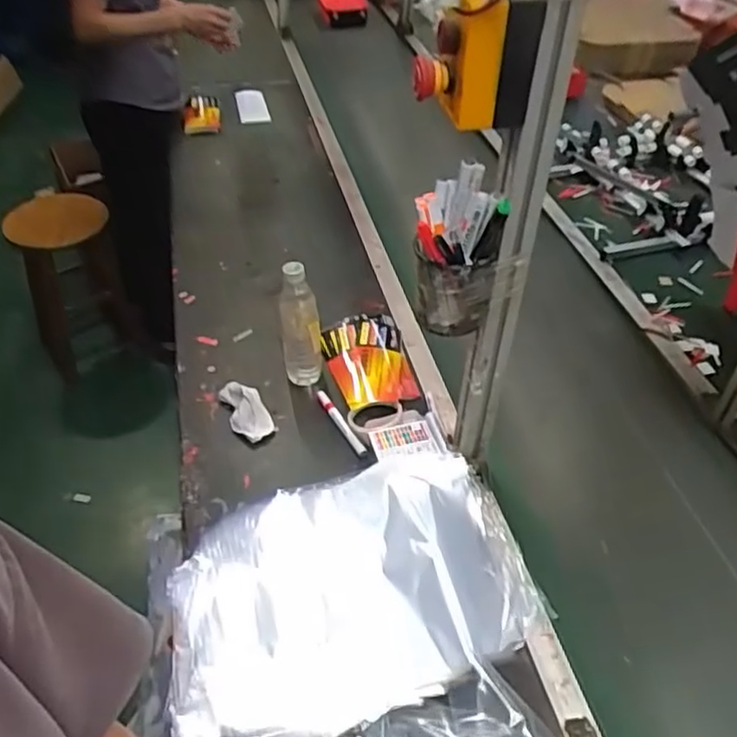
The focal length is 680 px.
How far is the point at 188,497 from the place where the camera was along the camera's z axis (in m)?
0.974

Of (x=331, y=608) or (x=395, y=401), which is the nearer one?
(x=331, y=608)

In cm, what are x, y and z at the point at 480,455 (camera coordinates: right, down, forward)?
(16.3, 12.6, 99.2)

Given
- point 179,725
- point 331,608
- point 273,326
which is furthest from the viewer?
point 273,326

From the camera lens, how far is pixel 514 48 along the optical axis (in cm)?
58.2

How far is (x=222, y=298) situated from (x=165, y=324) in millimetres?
836

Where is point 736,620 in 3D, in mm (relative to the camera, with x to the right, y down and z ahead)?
(515, 353, 950)

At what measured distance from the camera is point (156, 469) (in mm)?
2177

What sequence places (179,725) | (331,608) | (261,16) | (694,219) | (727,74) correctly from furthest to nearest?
(261,16) > (694,219) > (727,74) > (331,608) > (179,725)

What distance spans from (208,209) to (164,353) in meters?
0.605

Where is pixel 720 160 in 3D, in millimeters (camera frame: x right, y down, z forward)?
(620, -366, 1197)

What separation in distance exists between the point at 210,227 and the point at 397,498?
959 millimetres

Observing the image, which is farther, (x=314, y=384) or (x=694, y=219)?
(x=694, y=219)

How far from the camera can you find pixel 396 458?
97.4 centimetres

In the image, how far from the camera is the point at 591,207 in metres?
1.663

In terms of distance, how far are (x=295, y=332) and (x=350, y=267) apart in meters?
0.418

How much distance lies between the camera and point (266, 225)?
62.54 inches

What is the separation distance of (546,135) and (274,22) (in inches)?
76.84

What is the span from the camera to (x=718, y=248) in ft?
4.568

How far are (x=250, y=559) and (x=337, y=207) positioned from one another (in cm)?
93.0

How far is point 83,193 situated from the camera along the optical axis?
1973 millimetres

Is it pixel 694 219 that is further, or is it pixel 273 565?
pixel 694 219

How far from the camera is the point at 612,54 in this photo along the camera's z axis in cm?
234.3
